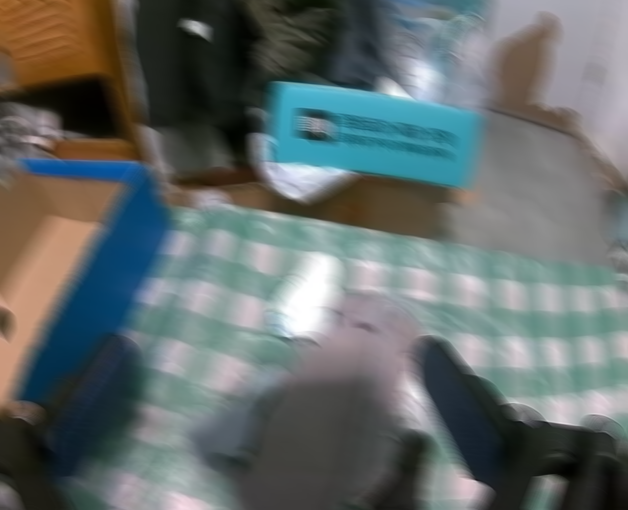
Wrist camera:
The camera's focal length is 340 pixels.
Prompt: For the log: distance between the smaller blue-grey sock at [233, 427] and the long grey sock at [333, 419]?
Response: 0.082 metres

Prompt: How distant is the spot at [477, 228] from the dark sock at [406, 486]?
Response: 0.873 metres

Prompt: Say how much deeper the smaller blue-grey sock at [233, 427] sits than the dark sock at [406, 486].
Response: 0.035 metres

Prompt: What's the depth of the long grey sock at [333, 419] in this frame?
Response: 0.232 metres

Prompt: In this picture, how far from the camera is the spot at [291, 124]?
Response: 0.526 metres

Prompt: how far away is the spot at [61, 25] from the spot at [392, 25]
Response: 0.736 metres

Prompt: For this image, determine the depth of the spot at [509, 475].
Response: 0.050 metres

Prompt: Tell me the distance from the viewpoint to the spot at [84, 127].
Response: 0.897 metres

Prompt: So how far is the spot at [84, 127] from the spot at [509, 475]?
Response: 1.249 metres

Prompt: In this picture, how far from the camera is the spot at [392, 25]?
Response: 0.457 metres

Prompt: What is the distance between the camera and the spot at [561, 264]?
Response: 0.369 metres

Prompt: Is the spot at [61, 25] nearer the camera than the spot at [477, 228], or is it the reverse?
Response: The spot at [61, 25]

